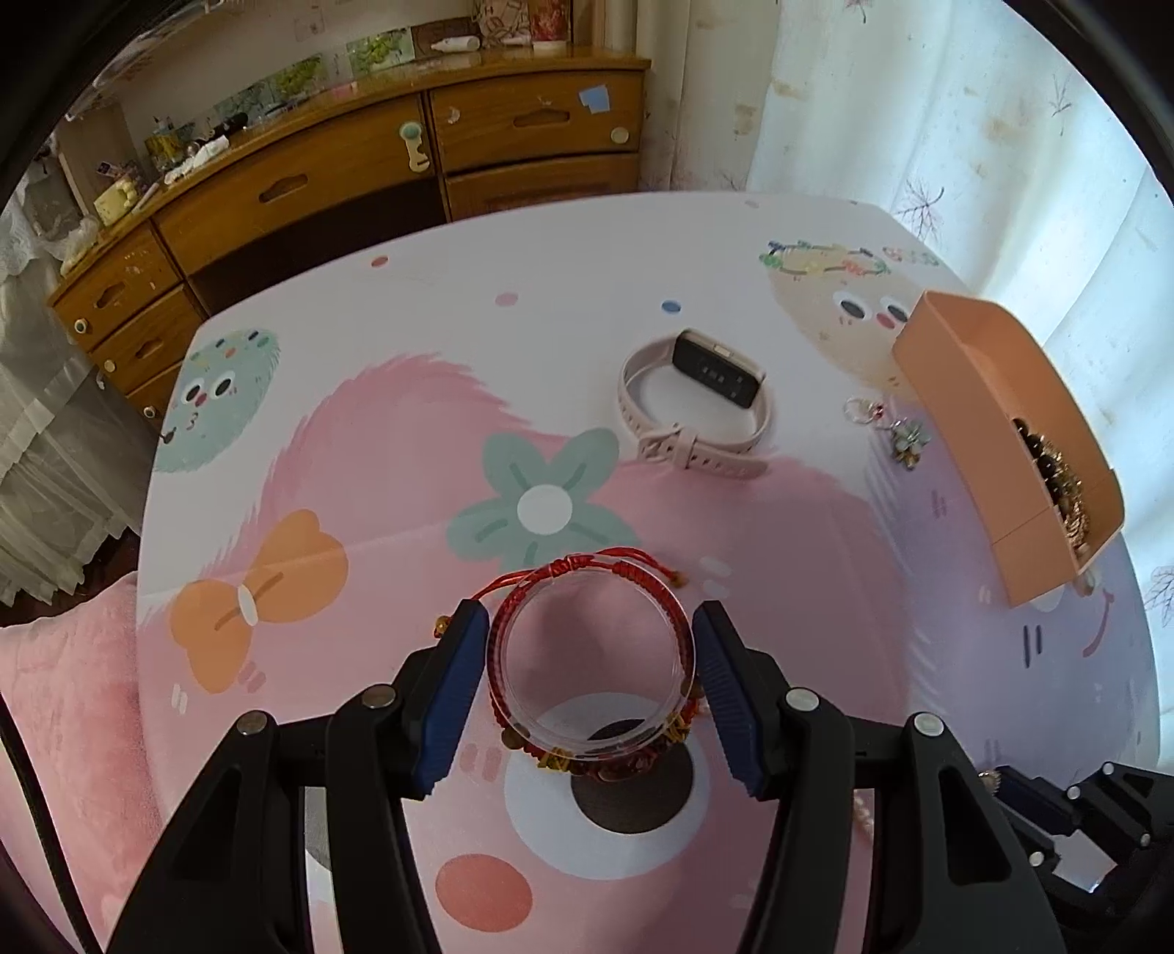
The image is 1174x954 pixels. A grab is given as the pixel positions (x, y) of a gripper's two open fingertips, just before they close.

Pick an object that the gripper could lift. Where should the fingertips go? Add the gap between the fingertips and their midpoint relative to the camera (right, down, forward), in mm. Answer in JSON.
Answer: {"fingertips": [[597, 376], [787, 441]], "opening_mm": 89, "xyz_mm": [47, -39, 190]}

